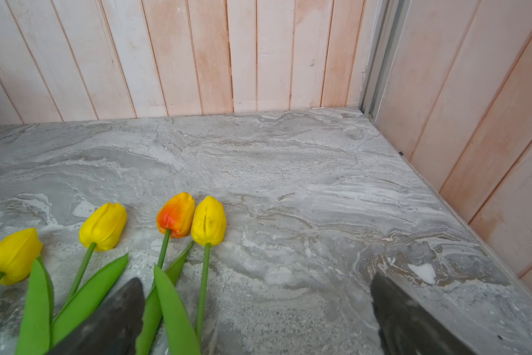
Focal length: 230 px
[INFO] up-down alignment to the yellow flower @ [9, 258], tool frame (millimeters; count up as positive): -76
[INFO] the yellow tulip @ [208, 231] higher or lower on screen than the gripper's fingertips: higher
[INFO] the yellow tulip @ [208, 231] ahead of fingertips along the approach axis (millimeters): 106
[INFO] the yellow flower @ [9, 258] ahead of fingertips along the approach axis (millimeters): 80
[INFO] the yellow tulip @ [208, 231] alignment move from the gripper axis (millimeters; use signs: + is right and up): -51, -69
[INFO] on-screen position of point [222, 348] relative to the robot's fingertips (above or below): below
